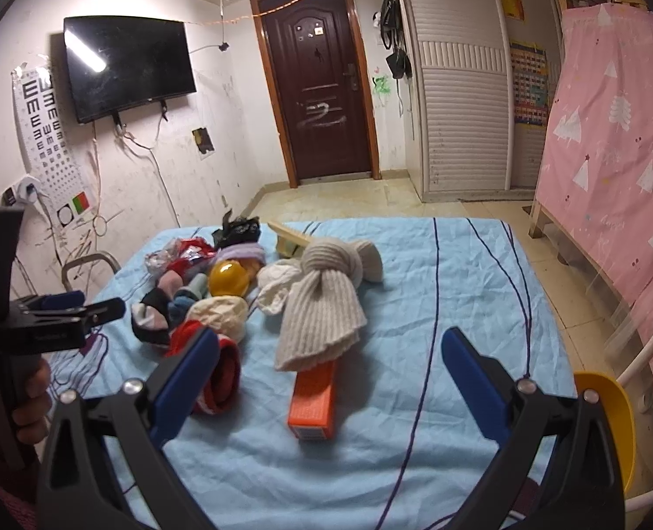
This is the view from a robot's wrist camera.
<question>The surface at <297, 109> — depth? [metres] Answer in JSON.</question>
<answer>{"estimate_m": 2.2}</answer>
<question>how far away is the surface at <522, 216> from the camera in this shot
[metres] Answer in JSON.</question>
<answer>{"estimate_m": 1.6}</answer>
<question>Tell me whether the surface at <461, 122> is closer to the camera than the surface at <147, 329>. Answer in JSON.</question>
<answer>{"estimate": false}</answer>
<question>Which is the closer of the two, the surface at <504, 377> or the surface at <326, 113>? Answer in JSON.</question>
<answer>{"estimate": "surface at <504, 377>"}</answer>
